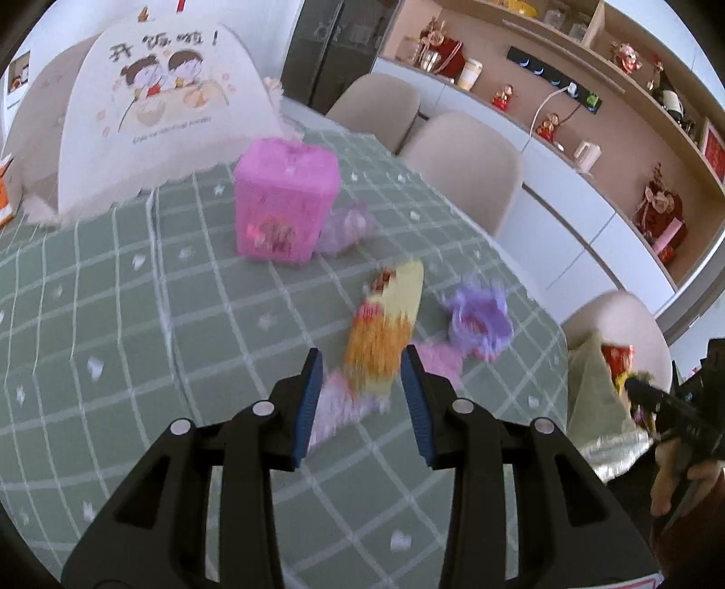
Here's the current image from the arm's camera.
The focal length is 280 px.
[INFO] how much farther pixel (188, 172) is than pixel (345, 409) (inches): 4
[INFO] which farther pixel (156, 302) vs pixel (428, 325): pixel (428, 325)
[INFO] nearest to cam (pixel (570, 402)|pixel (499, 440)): pixel (499, 440)
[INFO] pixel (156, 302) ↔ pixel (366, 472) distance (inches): 8
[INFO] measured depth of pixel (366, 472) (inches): 6
